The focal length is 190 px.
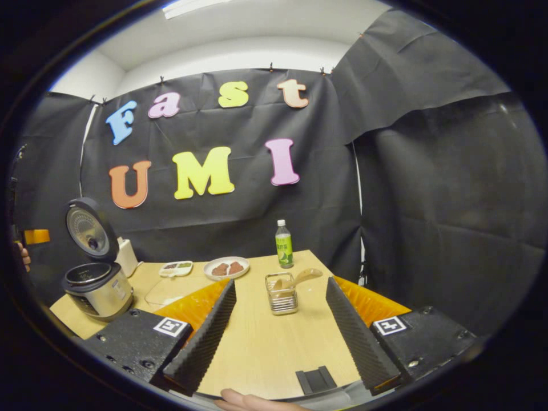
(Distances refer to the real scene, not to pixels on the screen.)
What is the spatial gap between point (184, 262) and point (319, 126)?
45.96 inches

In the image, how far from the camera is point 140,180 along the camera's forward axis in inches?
34.28

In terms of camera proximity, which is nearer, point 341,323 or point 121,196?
point 341,323

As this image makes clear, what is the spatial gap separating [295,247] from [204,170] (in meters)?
0.728

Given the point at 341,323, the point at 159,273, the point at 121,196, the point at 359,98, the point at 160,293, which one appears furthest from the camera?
the point at 121,196

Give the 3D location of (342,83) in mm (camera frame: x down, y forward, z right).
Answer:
(-901, 876, 443)

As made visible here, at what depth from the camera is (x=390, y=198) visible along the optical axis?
0.719 metres

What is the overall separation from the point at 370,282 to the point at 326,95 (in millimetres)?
1433

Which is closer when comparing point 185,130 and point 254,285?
point 254,285

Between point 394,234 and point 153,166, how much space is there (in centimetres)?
134.4

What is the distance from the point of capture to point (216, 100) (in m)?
0.938

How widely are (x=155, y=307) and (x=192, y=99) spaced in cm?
124.8

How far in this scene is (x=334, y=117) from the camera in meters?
1.016

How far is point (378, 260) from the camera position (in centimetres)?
84.4

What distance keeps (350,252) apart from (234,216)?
0.749 meters

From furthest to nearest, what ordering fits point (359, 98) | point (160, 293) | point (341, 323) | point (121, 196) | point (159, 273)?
point (121, 196) → point (359, 98) → point (159, 273) → point (160, 293) → point (341, 323)

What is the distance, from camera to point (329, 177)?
1.026 metres

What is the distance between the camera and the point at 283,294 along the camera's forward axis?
1.291 ft

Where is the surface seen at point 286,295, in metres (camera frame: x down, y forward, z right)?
(0.246, 0.394, 0.031)

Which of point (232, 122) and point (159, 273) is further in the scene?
point (232, 122)

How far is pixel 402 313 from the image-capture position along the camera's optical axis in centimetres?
6.8

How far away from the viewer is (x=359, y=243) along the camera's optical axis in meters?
1.042

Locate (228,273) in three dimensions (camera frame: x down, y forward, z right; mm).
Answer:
(303, 660, -179)
